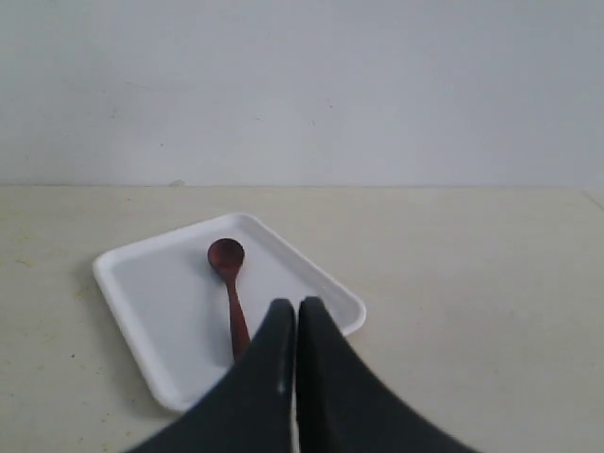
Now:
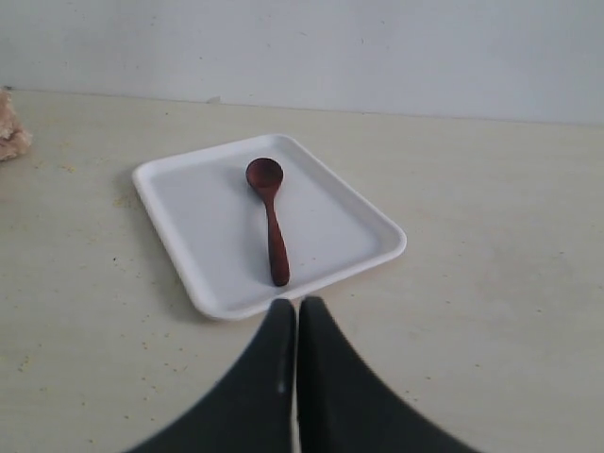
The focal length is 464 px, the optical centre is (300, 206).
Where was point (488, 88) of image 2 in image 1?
[432, 158]
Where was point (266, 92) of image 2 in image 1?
[226, 173]
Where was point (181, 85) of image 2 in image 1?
[142, 171]
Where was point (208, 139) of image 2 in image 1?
[169, 222]
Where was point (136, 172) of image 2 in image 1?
[96, 262]
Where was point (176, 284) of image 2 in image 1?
[137, 377]
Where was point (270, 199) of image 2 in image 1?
[232, 279]
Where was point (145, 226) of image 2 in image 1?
[105, 318]
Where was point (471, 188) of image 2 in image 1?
[425, 254]
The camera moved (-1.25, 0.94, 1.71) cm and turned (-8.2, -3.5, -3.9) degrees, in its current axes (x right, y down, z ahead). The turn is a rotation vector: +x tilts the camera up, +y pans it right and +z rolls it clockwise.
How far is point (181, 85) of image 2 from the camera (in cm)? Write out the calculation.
Same point in image 1: (142, 171)
Lens distortion: small
With the camera's turn undone = (142, 171) rotated by (8.2, 3.5, 3.9) degrees = (175, 94)
Parallax in y = 94 - 85 = 9 px, too small to triangulate
Estimated depth ≈ 68.1 cm
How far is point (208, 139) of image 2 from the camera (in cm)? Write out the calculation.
Same point in image 1: (169, 222)
Lens distortion: small
With the camera's turn undone = (169, 222) rotated by (8.2, 3.5, 3.9) degrees = (200, 148)
Parallax in y = 148 - 139 = 9 px, too small to triangulate
Estimated depth ≈ 59.5 cm
